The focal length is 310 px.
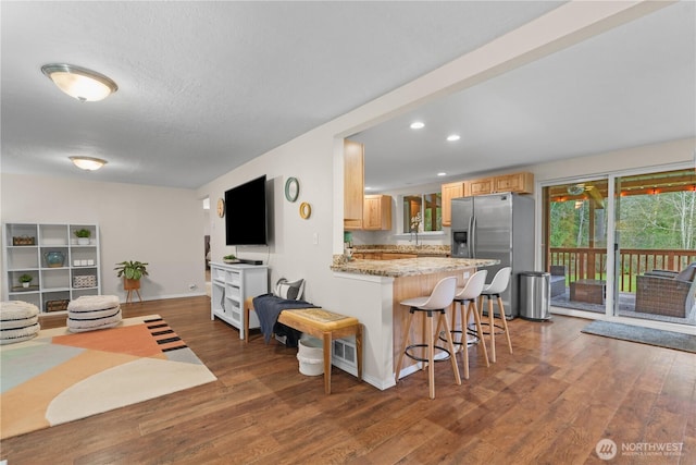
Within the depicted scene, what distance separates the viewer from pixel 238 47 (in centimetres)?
193

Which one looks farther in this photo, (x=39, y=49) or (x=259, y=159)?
(x=259, y=159)

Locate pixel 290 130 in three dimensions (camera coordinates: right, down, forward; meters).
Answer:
(-0.63, -1.14, 3.45)

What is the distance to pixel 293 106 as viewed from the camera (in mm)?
2816

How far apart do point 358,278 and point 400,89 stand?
5.30ft

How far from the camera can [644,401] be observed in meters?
2.38

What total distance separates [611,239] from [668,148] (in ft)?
4.38

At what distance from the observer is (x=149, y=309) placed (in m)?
5.66

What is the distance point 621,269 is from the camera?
182 inches

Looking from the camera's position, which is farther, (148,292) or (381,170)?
(148,292)

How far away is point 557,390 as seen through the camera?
2.55m

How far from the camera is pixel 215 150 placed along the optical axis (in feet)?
13.9

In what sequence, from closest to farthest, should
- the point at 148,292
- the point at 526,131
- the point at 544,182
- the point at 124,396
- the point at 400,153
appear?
the point at 124,396, the point at 526,131, the point at 400,153, the point at 544,182, the point at 148,292

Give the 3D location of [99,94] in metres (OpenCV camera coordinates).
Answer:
(-1.85, -1.03, 2.31)

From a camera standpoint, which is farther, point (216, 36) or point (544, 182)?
point (544, 182)

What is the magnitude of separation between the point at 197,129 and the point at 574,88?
3587 millimetres

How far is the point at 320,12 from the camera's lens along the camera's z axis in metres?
1.63

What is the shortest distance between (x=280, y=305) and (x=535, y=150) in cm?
398

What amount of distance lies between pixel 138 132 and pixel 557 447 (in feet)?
15.1

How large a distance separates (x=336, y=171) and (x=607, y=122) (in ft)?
9.60

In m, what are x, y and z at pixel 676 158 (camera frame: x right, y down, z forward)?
(4.25, -0.96, 4.01)

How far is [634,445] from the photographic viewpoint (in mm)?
1884

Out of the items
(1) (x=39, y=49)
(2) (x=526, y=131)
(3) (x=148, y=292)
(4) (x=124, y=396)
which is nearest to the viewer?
(1) (x=39, y=49)
